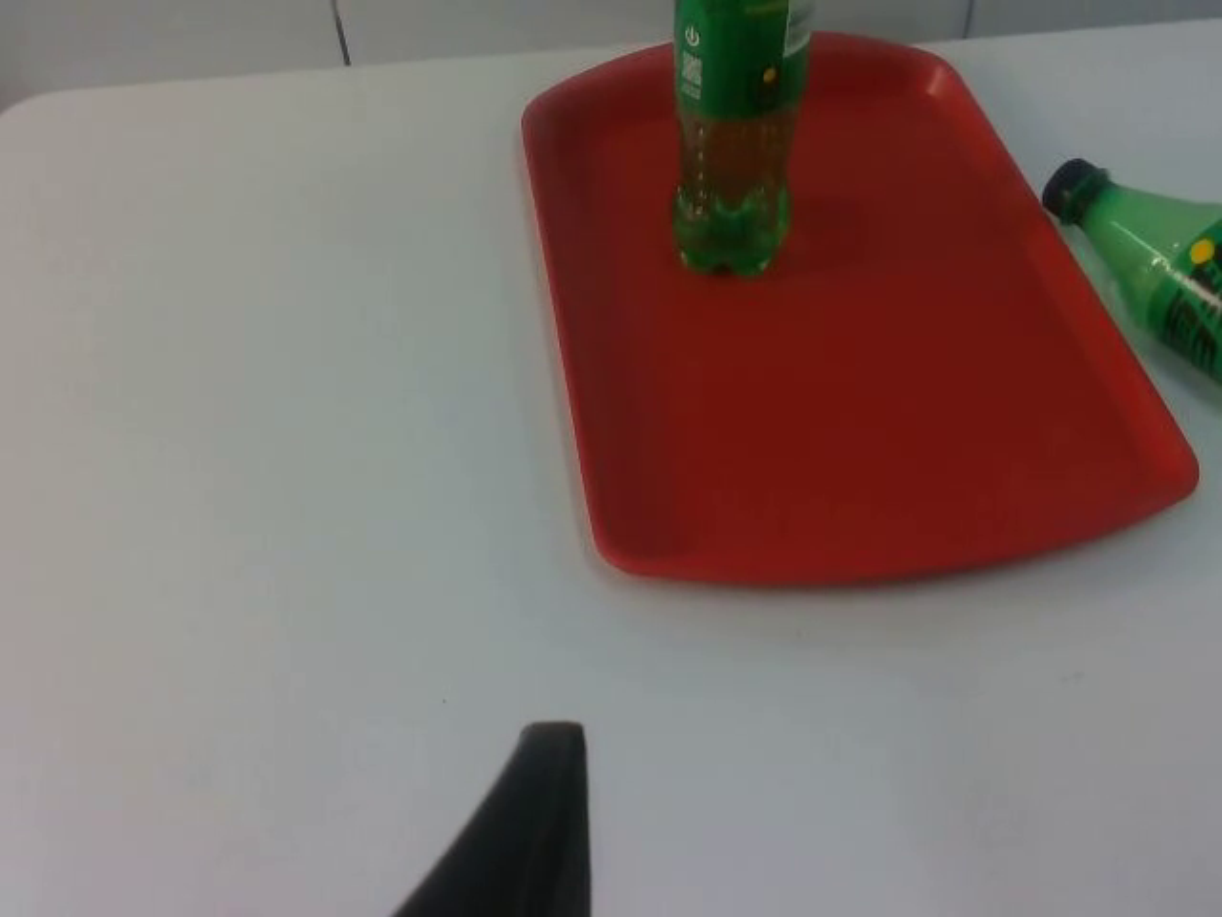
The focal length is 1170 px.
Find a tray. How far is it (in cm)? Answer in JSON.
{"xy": [860, 419], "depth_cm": 52.6}
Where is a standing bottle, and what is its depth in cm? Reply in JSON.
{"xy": [737, 153], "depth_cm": 53.3}
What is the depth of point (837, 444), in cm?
51.7
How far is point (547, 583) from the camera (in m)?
0.475
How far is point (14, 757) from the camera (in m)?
0.430
